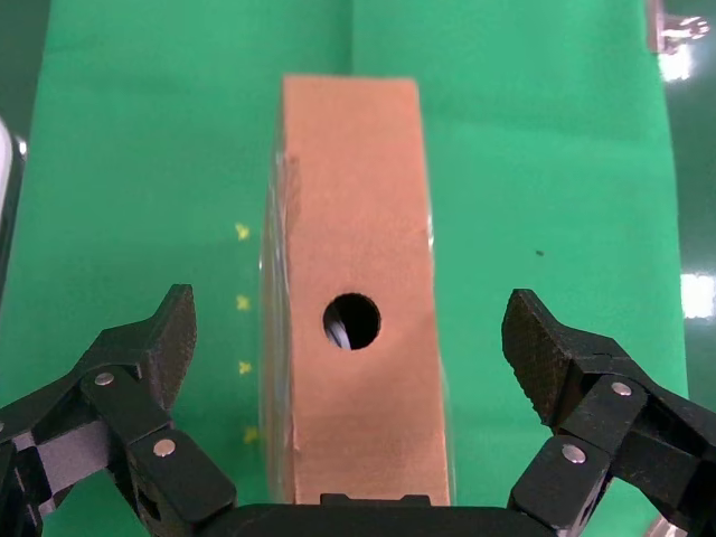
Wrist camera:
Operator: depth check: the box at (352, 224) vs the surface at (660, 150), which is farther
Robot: The surface at (660, 150)
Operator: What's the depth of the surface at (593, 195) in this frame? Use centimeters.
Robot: 46.1 centimeters
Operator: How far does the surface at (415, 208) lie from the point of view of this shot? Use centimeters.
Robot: 17.4 centimeters
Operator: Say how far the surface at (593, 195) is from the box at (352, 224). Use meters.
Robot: 0.366 meters
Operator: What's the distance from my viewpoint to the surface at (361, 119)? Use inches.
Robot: 7.0 inches
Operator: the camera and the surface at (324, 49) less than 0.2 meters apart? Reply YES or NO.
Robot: NO
